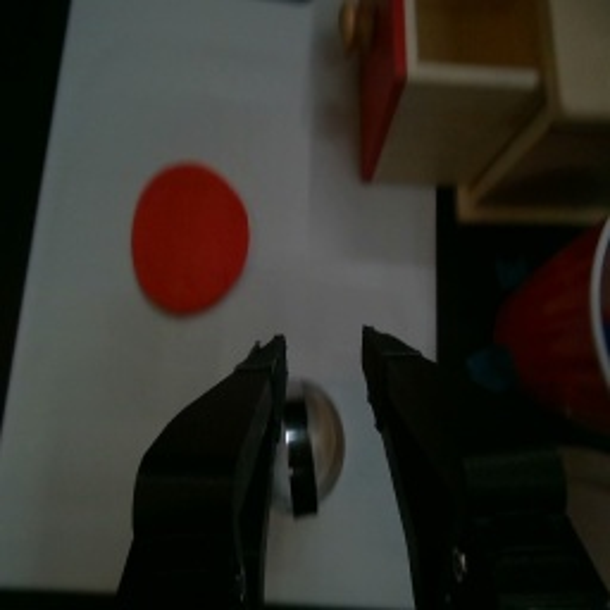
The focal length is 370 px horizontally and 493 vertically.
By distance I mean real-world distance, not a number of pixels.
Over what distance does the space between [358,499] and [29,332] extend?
9.32 inches

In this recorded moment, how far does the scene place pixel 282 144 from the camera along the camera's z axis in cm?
27.9

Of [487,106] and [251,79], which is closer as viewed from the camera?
[487,106]

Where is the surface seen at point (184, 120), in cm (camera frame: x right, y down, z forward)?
(-8.8, -10.3, 27.5)

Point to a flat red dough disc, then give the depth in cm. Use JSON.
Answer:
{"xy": [191, 234], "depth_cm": 25.8}

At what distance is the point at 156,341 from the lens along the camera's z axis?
0.830 feet

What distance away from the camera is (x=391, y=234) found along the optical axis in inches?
10.87

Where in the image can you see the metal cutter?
(310, 453)

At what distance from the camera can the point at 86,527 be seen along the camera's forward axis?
0.23m

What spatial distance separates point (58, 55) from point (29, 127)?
0.154ft

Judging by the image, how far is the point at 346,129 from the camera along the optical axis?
0.935ft

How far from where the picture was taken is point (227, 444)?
0.260 feet

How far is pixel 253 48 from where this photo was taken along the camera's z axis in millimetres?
289

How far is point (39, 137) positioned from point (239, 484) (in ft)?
0.95

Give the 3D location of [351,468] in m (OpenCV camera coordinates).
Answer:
(0.033, 0.082, 0.251)

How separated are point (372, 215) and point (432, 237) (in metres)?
0.05

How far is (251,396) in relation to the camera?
0.10 metres

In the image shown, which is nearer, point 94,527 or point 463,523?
point 463,523

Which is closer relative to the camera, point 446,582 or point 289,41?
point 446,582
